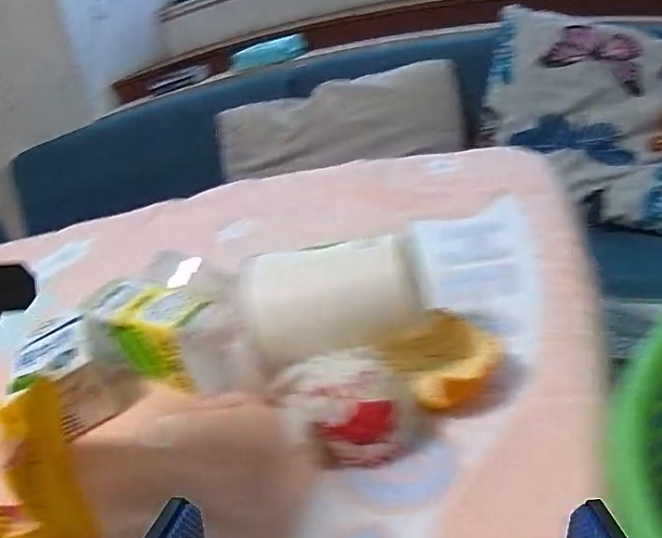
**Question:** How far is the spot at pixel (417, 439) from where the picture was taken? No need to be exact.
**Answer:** 260 millimeters

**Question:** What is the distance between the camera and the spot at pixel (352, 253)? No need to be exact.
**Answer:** 277 millimeters

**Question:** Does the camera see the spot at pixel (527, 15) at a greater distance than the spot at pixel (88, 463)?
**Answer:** yep

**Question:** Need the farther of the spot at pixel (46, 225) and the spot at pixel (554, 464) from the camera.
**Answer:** the spot at pixel (46, 225)

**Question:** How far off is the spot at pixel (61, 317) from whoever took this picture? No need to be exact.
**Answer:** 392 millimeters

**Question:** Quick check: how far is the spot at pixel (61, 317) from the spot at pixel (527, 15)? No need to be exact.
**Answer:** 1097 millimeters

